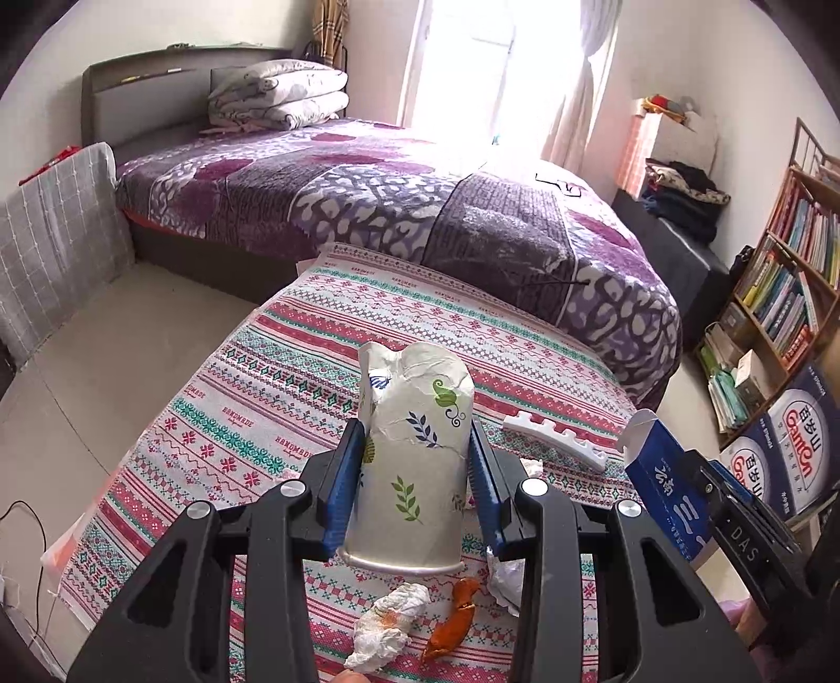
true width of the paper cup at <415, 406>	34 millimeters
the patterned cloth at <541, 242> compared to the striped cloth at <275, 397>, nearer	The striped cloth
